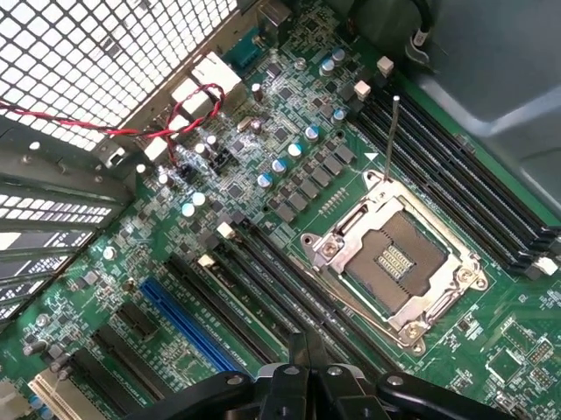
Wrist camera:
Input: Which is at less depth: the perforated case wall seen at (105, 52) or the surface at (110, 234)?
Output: The perforated case wall seen at (105, 52), it seems.
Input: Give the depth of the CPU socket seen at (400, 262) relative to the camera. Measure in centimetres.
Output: The camera is 21.4 cm from the CPU socket seen at (400, 262).
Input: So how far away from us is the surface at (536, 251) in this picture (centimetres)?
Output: The camera is 20.3 cm from the surface at (536, 251).
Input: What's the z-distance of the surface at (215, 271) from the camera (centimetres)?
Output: Somewhere near 20.5 cm.
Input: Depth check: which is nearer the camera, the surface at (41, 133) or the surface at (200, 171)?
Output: The surface at (41, 133) is closer to the camera.
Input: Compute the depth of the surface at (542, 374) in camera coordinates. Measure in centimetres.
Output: Approximately 20.8 cm.
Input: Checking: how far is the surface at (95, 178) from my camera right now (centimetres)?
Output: It's roughly 19.2 cm from the lens.
